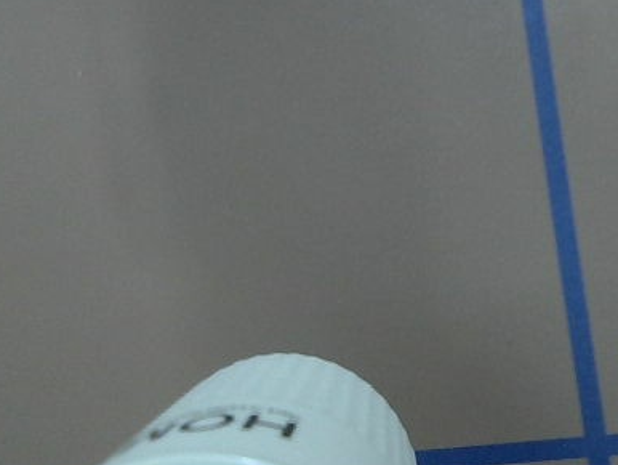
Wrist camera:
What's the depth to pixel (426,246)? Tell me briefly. About 14.2in.
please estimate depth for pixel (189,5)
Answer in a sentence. The camera is 15.3in from pixel (189,5).
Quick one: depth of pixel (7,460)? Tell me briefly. Roughly 16.3in.
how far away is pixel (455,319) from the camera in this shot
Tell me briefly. Roughly 14.1in from the viewpoint.
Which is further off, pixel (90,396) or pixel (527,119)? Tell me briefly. Pixel (90,396).
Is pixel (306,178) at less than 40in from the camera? Yes.
